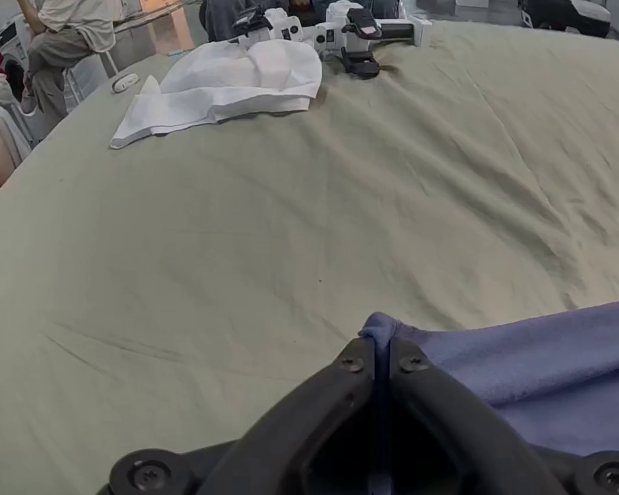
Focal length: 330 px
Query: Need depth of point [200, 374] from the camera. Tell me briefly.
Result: Approximately 22.0cm.
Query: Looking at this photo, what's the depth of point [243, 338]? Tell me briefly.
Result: Somewhere near 23.2cm.
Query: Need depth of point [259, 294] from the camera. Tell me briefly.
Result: Estimated at 25.1cm.
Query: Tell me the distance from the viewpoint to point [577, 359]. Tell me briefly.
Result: 13.6cm or so.
